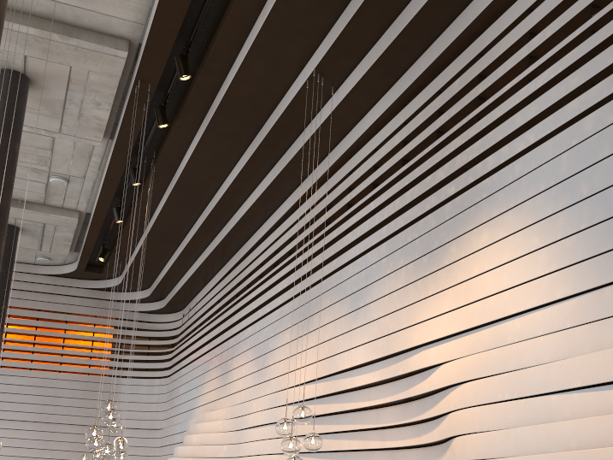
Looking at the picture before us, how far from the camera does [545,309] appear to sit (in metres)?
4.50

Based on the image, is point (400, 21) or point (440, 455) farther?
point (400, 21)

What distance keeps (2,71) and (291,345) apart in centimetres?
436

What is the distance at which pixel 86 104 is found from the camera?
9.03 m

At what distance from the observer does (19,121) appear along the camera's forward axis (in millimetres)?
8319

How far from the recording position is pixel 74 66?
8.27 metres

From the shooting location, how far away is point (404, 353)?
6057mm

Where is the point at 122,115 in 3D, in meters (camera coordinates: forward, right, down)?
(9.18, -2.19, -1.36)

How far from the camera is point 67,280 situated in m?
15.9

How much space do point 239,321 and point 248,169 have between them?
2.52 m

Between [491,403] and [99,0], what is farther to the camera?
[99,0]

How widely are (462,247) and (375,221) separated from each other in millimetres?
1592

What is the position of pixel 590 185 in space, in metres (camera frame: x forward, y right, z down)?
(4.35, 1.59, -0.24)

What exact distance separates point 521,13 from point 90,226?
29.6 feet

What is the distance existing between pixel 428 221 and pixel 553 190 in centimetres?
149

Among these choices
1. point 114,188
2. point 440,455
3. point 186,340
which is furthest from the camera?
point 186,340

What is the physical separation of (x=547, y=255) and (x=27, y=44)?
5828mm

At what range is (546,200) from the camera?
15.4 feet

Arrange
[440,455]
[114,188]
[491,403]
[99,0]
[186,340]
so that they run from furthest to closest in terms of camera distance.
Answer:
[186,340]
[114,188]
[99,0]
[440,455]
[491,403]

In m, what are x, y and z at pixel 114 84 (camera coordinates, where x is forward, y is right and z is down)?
(8.57, -2.13, -1.60)

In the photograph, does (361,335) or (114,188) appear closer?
(361,335)

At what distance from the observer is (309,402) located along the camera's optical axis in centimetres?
783

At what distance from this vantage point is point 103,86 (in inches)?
340
